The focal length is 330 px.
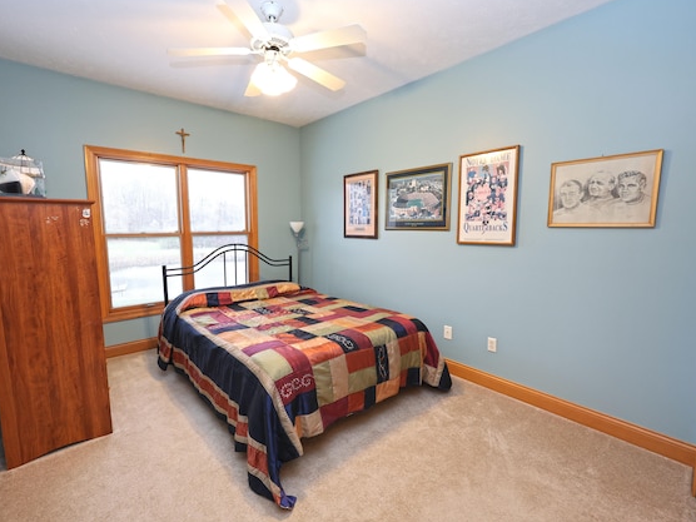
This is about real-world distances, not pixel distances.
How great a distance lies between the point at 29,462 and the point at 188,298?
56.7 inches

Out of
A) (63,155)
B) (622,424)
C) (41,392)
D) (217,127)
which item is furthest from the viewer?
(217,127)

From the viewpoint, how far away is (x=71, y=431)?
6.13 ft

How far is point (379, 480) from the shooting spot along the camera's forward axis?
1.73 metres

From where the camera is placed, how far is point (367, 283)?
3.67m

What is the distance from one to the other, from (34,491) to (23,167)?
5.83 ft

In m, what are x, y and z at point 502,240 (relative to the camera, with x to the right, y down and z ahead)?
(1.16, -0.15, 2.59)

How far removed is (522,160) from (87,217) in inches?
113

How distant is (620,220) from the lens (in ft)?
6.87

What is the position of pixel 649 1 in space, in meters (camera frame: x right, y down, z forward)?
(1.65, -1.43, 1.95)

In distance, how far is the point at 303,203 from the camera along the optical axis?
176 inches

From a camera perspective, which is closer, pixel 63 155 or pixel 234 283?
pixel 63 155

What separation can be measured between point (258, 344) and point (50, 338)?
116 centimetres

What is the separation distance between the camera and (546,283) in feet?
7.93

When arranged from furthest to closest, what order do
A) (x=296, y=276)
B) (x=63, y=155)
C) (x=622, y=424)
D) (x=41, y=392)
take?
1. (x=296, y=276)
2. (x=63, y=155)
3. (x=622, y=424)
4. (x=41, y=392)

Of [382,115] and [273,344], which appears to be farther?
[382,115]

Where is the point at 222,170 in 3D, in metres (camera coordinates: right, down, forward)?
(-1.48, -1.06, 3.80)

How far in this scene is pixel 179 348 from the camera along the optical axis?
2626mm

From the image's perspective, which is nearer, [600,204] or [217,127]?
[600,204]

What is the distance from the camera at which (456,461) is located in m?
1.89

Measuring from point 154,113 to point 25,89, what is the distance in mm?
958

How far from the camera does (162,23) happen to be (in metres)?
2.09

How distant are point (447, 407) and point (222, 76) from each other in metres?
3.25
